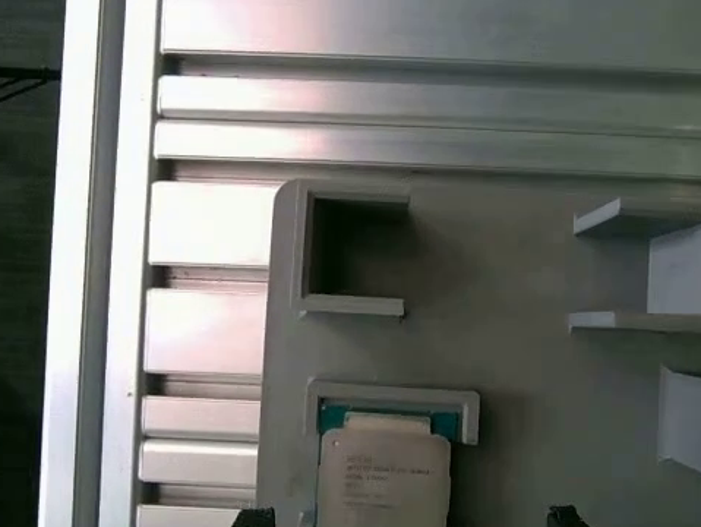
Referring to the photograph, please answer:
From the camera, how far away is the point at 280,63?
22.5cm

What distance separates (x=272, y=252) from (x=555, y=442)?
0.121 meters

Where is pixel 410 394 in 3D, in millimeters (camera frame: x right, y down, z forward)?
(20, 44, 192)

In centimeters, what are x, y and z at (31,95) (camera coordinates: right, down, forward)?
(-59.5, -31.2, 112.0)

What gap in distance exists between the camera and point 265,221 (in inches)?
8.60

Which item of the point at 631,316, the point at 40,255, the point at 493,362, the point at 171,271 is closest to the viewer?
the point at 631,316

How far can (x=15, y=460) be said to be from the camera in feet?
3.449

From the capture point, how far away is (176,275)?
22.3 centimetres

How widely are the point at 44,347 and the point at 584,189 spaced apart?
1089 millimetres

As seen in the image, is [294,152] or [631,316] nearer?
[631,316]

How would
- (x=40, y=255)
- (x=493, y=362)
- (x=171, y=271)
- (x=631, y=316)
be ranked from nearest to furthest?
(x=631, y=316)
(x=493, y=362)
(x=171, y=271)
(x=40, y=255)

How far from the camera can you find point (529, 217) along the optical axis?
206 mm

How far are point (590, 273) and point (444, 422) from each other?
75 mm

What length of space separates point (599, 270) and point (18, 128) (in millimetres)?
1185

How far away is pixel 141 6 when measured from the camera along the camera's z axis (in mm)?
227

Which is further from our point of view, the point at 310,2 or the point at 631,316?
the point at 310,2

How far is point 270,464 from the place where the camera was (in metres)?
0.202

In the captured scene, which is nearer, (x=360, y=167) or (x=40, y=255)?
(x=360, y=167)

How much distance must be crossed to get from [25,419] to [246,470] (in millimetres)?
1032

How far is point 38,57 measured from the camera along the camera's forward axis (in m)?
1.145

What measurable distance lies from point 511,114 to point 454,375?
99 millimetres

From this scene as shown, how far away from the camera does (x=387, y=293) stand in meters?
0.206

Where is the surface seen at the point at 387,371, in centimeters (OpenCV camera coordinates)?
(1.3, 3.8, 20.3)
